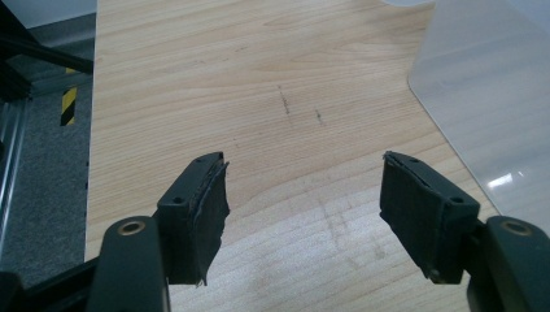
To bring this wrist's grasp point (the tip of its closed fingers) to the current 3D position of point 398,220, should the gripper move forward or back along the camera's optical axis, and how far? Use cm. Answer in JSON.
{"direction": "back", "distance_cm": 2.1}

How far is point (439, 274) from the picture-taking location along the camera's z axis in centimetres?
7.4

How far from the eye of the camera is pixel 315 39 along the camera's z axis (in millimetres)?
248

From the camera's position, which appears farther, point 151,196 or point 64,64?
point 64,64

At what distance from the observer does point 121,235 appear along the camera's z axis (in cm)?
6.4

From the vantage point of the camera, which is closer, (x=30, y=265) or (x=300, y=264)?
(x=300, y=264)

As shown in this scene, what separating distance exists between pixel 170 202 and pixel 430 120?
19.1cm

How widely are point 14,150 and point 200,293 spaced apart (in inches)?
45.93

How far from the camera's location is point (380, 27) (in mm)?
250

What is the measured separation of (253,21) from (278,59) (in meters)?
0.058

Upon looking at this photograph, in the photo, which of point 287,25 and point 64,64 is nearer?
point 287,25

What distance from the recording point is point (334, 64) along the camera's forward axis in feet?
0.760

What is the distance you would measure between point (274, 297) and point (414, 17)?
260 mm

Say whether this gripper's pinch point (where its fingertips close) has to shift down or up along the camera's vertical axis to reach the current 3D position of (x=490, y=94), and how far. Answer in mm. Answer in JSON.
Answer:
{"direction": "up", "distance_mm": 40}

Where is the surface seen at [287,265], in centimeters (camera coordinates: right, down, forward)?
(0.7, 6.2, 15.6)

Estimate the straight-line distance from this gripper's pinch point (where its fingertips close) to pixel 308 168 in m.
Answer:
0.074

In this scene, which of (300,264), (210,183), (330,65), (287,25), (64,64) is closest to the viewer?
(210,183)

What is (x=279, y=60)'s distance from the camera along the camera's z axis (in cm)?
23.8

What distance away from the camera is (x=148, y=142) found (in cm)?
20.5

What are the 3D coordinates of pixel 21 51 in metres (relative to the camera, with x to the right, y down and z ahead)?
(-0.869, -0.355, 0.959)

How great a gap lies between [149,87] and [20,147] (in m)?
1.057

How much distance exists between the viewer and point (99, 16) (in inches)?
11.34

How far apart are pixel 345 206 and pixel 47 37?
5.064ft

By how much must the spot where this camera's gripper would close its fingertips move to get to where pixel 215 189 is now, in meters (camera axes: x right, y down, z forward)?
(-0.029, 0.004, -0.023)

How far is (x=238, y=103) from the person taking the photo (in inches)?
8.57

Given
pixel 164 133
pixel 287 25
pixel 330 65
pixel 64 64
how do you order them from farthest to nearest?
pixel 64 64
pixel 287 25
pixel 330 65
pixel 164 133

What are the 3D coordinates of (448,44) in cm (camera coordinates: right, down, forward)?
(10.5, -6.6, 16.8)
